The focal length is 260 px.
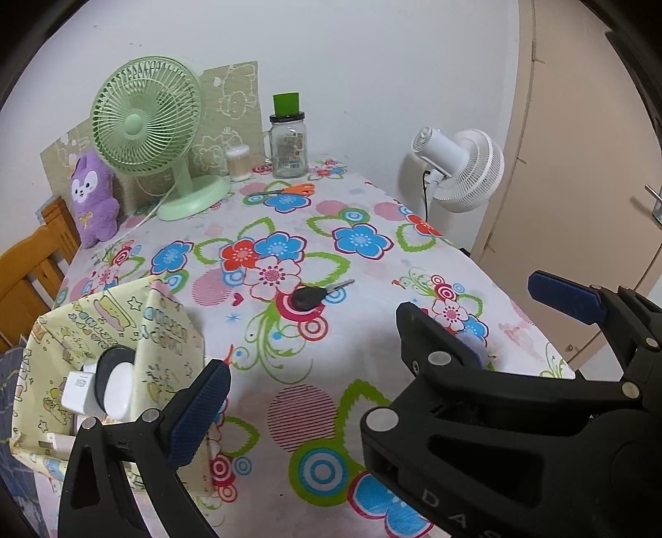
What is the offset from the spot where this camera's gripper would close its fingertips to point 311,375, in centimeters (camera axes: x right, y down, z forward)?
(-1.9, 4.1, 8.4)

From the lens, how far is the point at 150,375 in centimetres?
11.6

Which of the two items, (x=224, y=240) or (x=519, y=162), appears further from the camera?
(x=519, y=162)

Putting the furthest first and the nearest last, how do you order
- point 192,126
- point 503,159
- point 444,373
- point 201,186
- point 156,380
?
point 503,159
point 201,186
point 192,126
point 156,380
point 444,373

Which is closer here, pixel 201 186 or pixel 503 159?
pixel 201 186

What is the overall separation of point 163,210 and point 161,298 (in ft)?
1.218

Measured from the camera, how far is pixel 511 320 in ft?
0.812

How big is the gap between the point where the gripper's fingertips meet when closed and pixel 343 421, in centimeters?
9.1

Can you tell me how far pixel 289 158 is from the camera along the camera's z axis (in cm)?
46.6

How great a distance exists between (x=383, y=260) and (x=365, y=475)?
243 mm

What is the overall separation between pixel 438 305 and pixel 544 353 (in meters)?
0.150

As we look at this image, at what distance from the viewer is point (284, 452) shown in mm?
167

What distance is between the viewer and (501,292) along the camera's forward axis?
0.278m

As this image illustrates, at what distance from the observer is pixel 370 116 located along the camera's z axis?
603 mm

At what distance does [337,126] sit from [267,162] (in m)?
0.216

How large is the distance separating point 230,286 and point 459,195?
642 millimetres

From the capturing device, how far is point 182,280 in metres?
0.296

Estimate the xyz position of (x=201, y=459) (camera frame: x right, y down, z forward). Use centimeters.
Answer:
(-9.9, 12.8, 14.0)

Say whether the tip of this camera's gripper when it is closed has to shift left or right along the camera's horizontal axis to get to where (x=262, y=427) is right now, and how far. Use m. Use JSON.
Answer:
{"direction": "left", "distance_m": 0.057}

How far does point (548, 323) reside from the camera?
91.5cm

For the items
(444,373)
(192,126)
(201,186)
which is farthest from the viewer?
(201,186)

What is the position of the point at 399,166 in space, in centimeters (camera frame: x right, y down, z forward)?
(22.2, -41.6, 76.9)

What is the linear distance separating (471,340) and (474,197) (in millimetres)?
537

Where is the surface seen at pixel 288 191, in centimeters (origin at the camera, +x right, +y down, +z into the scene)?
(-8.6, -18.7, 45.6)

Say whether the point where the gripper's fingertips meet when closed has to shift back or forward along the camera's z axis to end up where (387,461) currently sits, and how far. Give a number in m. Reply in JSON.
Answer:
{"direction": "back", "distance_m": 0.081}

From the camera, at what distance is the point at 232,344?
23.4 cm

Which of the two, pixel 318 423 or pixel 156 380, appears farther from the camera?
pixel 318 423
